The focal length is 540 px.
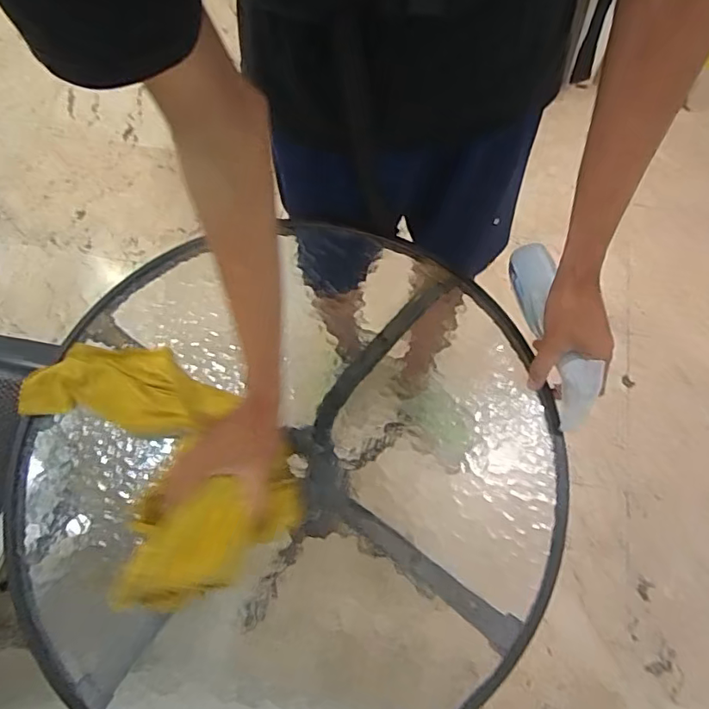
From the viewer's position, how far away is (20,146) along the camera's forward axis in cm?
161.3

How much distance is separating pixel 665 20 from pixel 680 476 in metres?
1.110

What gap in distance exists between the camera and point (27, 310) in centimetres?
142.9

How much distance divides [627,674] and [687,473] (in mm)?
443

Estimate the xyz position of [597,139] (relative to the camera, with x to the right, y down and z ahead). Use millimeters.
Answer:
(197, -174, 438)

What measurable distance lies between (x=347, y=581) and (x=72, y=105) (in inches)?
67.53

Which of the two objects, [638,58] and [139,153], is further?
[139,153]

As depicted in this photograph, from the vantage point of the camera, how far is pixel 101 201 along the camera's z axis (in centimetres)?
152.4

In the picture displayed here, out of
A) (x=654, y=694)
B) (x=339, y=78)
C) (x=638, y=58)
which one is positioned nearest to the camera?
(x=638, y=58)

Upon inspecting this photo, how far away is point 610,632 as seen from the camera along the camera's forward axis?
108.9 cm

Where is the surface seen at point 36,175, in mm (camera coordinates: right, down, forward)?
(-931, -524, 1568)

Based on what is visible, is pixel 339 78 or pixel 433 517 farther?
pixel 433 517

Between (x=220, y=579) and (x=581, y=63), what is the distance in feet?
1.984

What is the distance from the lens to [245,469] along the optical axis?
0.485 m

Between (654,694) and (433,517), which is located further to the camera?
(654,694)

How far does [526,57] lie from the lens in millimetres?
510

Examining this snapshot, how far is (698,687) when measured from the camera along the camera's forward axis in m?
1.047

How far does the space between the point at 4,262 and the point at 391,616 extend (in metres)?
1.485

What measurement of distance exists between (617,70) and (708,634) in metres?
1.171

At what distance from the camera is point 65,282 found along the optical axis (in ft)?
4.766

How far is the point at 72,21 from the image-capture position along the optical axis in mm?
302

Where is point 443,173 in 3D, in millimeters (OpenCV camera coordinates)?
(102, -207, 616)

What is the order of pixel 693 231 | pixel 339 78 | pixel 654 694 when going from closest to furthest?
pixel 339 78
pixel 654 694
pixel 693 231
